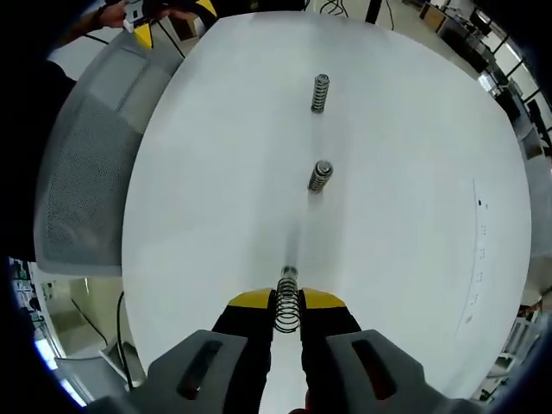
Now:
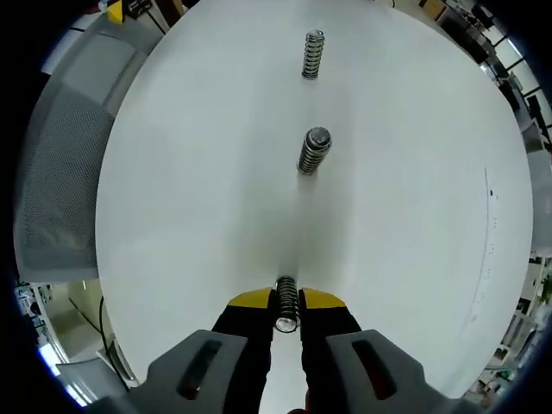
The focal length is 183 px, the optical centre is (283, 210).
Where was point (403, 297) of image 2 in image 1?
[395, 298]
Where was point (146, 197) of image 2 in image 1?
[174, 206]
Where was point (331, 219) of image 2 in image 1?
[332, 229]
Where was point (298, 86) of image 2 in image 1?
[307, 118]
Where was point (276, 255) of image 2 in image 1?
[287, 258]
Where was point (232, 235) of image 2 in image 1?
[252, 241]
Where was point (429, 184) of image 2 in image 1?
[417, 199]
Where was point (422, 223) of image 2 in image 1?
[410, 233]
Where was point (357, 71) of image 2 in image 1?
[357, 102]
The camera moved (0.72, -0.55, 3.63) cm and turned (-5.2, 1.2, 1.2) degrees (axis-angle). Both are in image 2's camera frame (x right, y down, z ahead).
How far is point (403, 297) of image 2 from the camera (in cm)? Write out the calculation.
In image 1: (395, 298)
Lens distortion: too large to triangulate
Depth ≈ 14.2 cm
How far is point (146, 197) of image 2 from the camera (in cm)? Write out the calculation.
In image 1: (174, 206)
Lens distortion: too large to triangulate
Depth ≈ 14.6 cm
